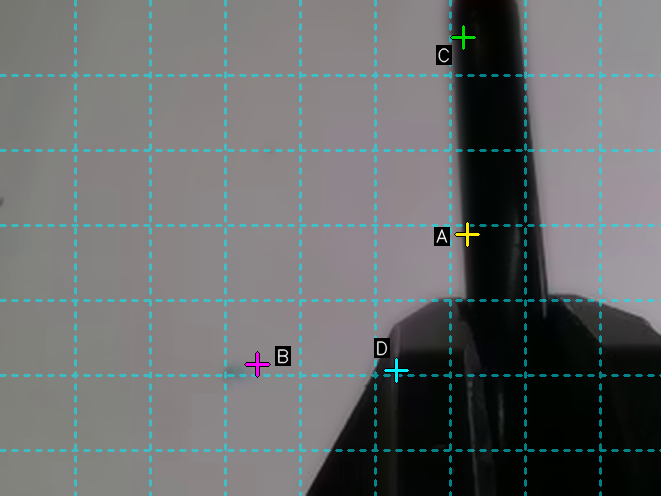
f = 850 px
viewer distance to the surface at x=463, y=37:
10.4cm
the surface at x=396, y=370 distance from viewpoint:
7.3cm
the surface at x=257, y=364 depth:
19.3cm
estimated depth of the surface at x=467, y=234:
9.7cm
